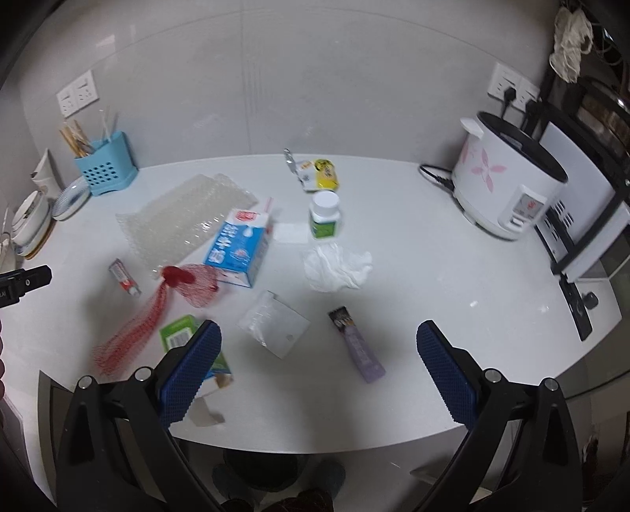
Comparing how far the point at (481, 270) and the point at (135, 184) are from the camera, the farther is the point at (135, 184).
The segment joining the point at (268, 382) and the point at (312, 79) has a length of 49.9 cm.
The distance between the lens and the point at (237, 189) is 43.6 cm.
